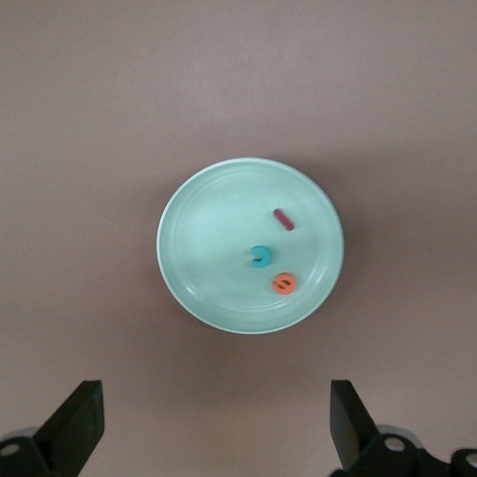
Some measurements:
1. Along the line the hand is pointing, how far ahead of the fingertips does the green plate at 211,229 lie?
approximately 10.4 inches
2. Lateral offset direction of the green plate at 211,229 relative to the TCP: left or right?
left
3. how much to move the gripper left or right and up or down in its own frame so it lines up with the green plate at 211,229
1.0 inches to the left; 2.1 inches up
